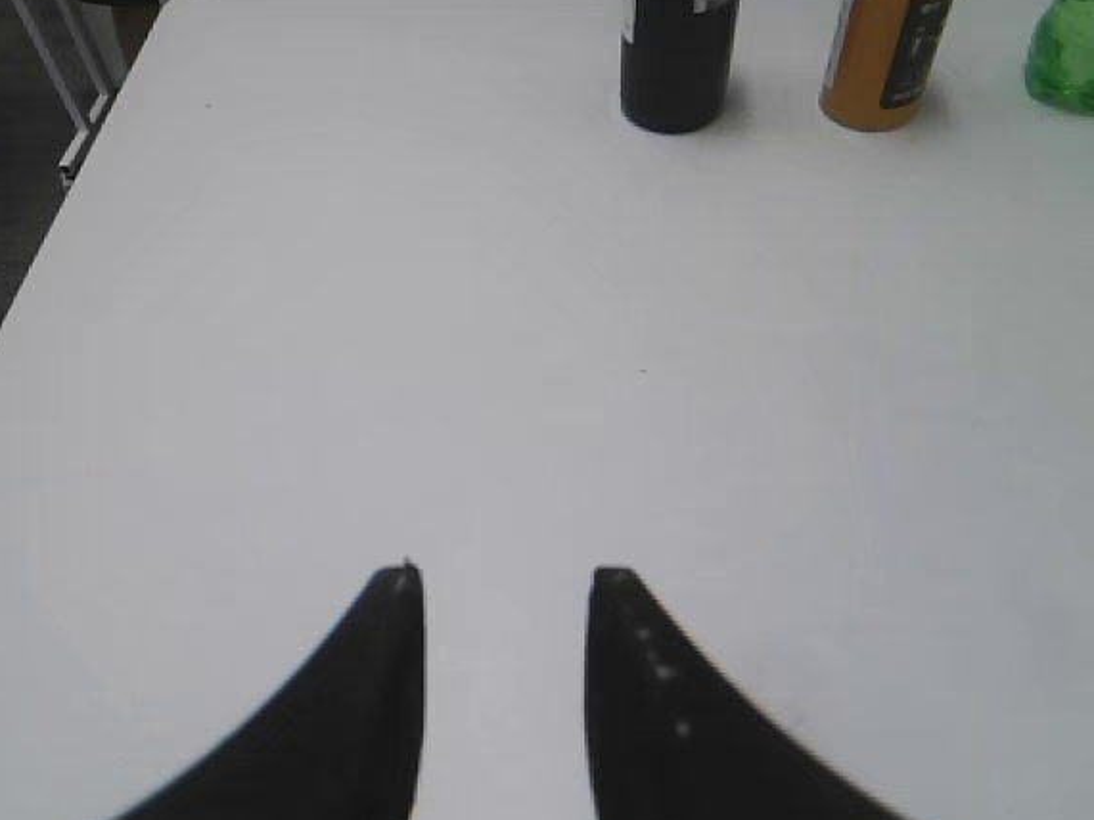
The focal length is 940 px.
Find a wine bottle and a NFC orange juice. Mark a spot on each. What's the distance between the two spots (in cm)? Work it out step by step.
Wine bottle: at (683, 43), depth ≈ 48.4 cm
NFC orange juice: at (897, 43), depth ≈ 47.3 cm
Difference across the image ≈ 10.4 cm
Depth difference = 48.4 - 47.3 = 1.1 cm
Straight-line distance = √(difference across the image² + depth difference²) = √(10.4² + 1.1²) = 10.5 cm
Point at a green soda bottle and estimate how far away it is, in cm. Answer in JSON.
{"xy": [1066, 54], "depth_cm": 49.9}
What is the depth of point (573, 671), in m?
0.331
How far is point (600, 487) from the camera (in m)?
0.378
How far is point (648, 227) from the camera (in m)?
0.477
